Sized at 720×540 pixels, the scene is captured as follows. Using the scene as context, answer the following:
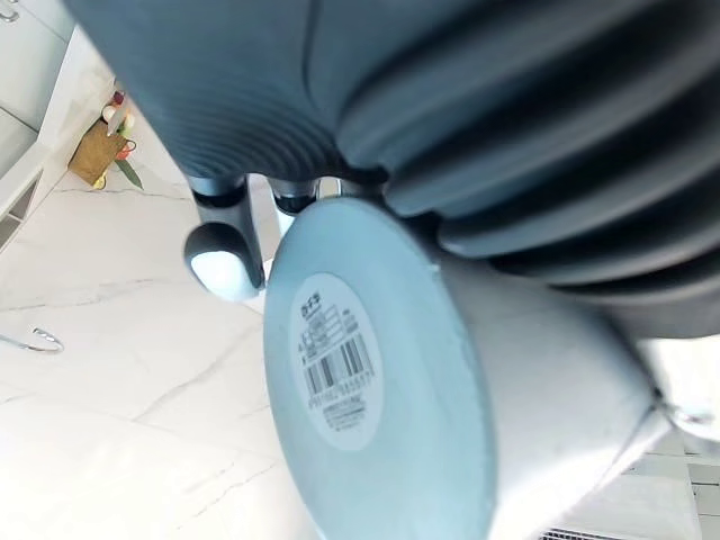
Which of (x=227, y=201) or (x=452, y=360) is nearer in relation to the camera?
(x=452, y=360)

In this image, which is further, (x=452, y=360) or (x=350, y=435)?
(x=350, y=435)

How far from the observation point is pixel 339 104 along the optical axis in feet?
0.211

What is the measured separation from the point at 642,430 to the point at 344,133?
8.7cm

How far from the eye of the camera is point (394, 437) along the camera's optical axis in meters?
0.077

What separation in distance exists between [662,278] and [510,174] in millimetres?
31

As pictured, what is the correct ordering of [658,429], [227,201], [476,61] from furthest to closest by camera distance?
[227,201], [658,429], [476,61]

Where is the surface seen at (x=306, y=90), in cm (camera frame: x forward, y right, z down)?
(6.4, -1.1, -3.6)

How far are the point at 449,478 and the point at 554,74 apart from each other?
7.1 centimetres

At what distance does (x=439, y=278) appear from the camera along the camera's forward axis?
0.063 metres

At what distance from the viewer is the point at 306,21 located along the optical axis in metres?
0.051

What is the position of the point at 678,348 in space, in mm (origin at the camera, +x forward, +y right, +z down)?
(62, 57, 13)

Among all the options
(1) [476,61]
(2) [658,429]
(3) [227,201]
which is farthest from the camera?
(3) [227,201]

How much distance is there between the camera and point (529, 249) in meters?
0.063

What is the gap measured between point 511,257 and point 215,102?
6.6cm

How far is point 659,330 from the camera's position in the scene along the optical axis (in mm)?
62

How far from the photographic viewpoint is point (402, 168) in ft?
0.222

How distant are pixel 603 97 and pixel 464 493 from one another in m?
0.069

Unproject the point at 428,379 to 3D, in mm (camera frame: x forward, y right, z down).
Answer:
(68, 12, 20)

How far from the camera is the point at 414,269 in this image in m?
0.067

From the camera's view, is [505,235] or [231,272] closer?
[505,235]

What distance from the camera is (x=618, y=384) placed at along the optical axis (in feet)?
0.221
